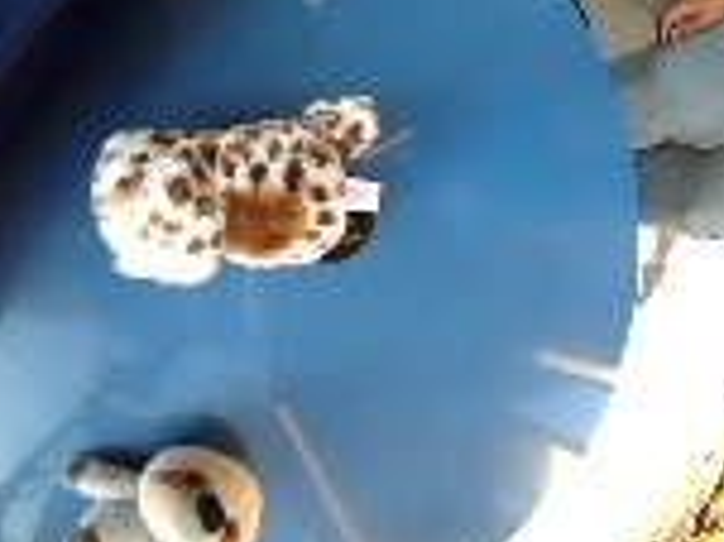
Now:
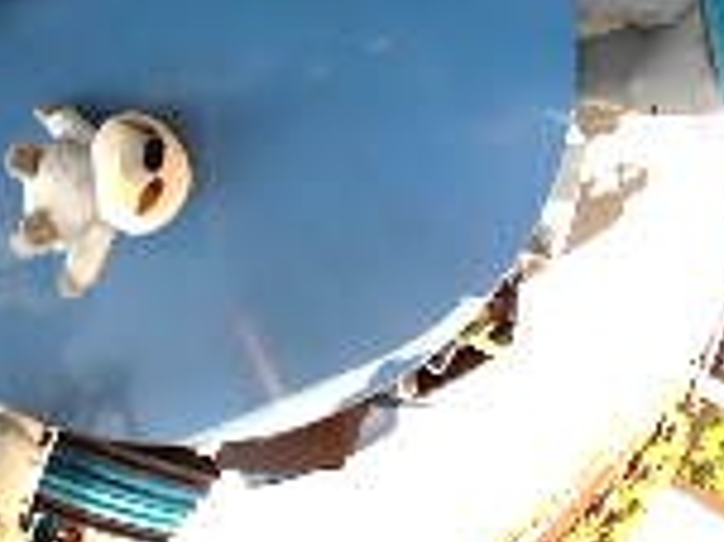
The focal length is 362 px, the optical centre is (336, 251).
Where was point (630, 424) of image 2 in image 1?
[696, 480]
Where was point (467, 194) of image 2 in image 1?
[548, 419]
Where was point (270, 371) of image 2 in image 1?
out of view
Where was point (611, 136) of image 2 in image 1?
hidden
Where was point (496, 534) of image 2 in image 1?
out of view
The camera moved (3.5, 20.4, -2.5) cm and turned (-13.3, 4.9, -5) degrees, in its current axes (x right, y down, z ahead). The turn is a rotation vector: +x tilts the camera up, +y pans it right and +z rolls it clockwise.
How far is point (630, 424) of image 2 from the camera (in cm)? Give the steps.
Match in image 1: (696, 480)
Lens distortion: too large to triangulate
Estimated depth: about 361.9 cm
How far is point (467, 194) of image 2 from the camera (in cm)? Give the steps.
Match in image 1: (548, 419)
Lens distortion: too large to triangulate
Estimated depth: about 45.7 cm
